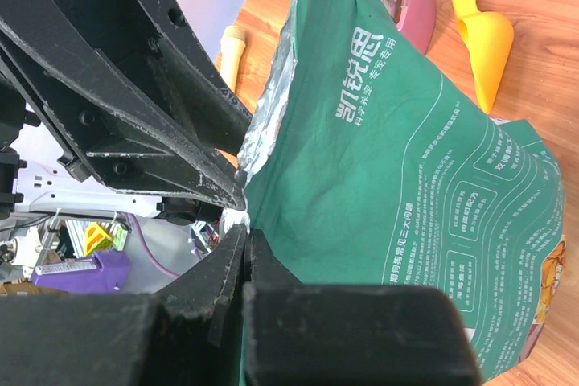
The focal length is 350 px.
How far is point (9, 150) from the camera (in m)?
0.442
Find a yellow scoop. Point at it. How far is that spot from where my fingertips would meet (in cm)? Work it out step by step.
Where the fingertips would meet: at (247, 232), depth ≈ 14.9 cm
Yellow scoop: at (486, 28), depth ≈ 36.1 cm
Ahead = object depth − fingertip depth = 36.1 − 14.9 = 21.2 cm
Right of the fingertips ≈ 24.4 cm
Down from the fingertips ≈ -18.9 cm
Total distance = √(ahead² + right² + down²) = √(21.2² + 24.4² + (-18.9)²) = 37.4 cm
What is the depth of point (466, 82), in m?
0.416
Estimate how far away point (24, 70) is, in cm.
13.4
